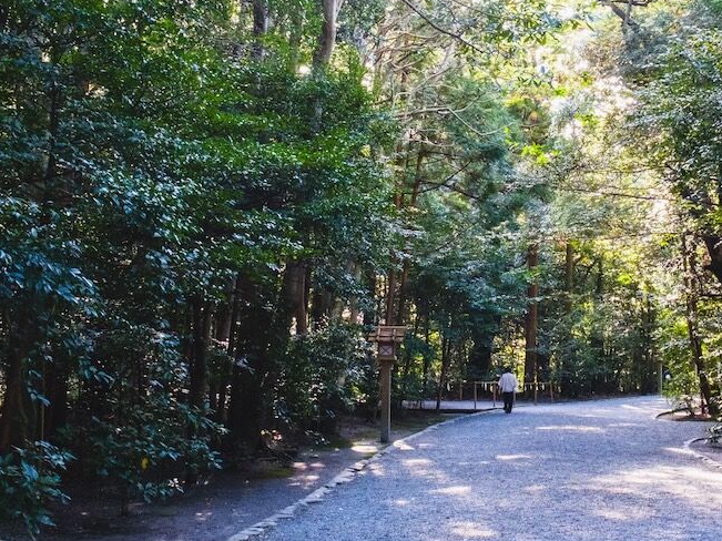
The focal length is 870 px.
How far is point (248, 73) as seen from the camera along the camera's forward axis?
1004 centimetres

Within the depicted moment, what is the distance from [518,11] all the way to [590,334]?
69.8 feet

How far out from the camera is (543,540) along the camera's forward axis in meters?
6.08

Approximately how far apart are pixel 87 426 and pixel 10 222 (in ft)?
10.2

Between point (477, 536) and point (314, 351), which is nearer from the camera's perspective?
point (477, 536)

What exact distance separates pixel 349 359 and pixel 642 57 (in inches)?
208

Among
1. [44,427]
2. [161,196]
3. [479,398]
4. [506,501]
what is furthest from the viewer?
[479,398]

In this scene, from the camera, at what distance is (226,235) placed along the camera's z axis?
7210 millimetres

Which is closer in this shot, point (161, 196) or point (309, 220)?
point (161, 196)

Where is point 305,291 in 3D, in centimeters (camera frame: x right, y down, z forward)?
(-68, 26, 1215)

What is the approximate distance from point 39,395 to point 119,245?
1.68 metres

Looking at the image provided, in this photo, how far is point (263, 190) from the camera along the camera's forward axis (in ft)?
29.8

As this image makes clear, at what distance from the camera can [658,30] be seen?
9.79 m

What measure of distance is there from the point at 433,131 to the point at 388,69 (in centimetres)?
216

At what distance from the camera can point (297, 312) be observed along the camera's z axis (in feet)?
37.7

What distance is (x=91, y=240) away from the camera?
561 cm

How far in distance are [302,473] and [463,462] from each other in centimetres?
198

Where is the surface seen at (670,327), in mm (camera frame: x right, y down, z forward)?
(5013, 937, 13462)

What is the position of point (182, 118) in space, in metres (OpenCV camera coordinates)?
(-1.25, -1.12, 6.55)

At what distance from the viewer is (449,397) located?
2377 centimetres

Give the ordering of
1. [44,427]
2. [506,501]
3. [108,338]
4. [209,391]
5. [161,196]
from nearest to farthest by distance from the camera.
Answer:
[161,196] < [108,338] < [506,501] < [44,427] < [209,391]

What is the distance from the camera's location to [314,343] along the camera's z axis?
418 inches

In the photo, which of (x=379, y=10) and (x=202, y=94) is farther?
(x=379, y=10)
